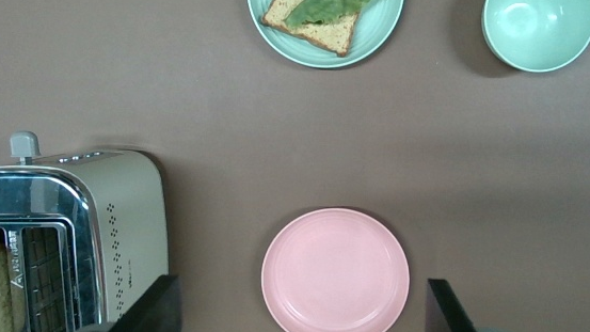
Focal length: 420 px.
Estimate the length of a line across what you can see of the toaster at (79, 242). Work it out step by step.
Real size ≈ 17.2 cm
Edge pixels: (6, 246), (166, 238)
Apparent size = √((166 − 6)² + (246 − 238)²) = 160 px
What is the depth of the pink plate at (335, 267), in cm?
56.5
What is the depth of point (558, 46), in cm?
51.9
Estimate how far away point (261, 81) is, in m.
0.552
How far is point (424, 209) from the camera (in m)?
0.564
